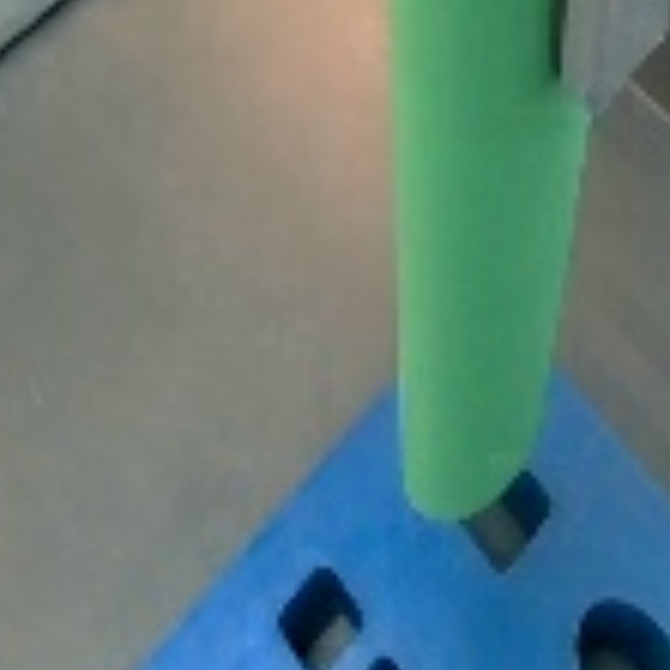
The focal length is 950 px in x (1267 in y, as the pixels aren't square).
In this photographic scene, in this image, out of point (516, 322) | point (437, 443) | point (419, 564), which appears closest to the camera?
point (516, 322)

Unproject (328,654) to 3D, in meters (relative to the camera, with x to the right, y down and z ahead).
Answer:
(-0.001, 0.090, 0.377)

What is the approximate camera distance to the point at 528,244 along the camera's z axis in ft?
0.509

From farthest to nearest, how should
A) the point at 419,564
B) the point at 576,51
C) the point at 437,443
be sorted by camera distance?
the point at 419,564 > the point at 437,443 > the point at 576,51

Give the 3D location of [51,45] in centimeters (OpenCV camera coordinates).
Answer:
(-15.1, -11.8, 52.1)

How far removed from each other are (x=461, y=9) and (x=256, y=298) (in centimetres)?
33.1

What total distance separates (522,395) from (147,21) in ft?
1.252

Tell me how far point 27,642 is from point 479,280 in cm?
30.1

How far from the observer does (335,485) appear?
35.9 centimetres

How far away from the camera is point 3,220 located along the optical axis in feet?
1.581

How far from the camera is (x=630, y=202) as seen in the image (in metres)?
0.440

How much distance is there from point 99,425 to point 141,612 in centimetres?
6.7

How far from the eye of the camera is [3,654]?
0.407m

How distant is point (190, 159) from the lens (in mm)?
481

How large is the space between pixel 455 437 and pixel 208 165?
30.6 cm

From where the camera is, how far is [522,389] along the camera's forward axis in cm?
18.9

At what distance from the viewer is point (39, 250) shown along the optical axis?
1.552ft

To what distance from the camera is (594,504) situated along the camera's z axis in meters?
0.343

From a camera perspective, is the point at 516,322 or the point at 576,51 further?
the point at 516,322

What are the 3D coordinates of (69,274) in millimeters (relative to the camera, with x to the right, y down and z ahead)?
(-123, -23, 466)

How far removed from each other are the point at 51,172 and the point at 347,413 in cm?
18.3
